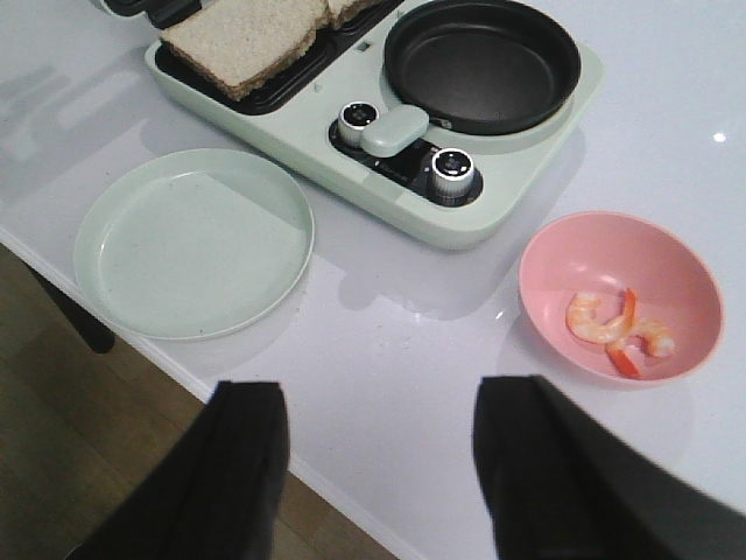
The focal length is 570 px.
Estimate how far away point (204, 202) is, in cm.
49.1
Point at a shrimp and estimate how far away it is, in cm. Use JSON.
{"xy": [584, 326], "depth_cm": 41.9}
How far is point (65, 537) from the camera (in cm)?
107.4
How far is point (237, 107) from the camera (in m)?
0.475
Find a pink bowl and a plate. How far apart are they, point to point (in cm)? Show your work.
Pink bowl: pixel (604, 253), depth ≈ 43.4 cm
Plate: pixel (195, 244), depth ≈ 46.7 cm
Gap across the image ≈ 31.8 cm
Depth gap = 46.7 - 43.4 = 3.3 cm
Total distance = √(gap across the image² + depth gap²) = √(31.8² + 3.3²) = 32.0 cm
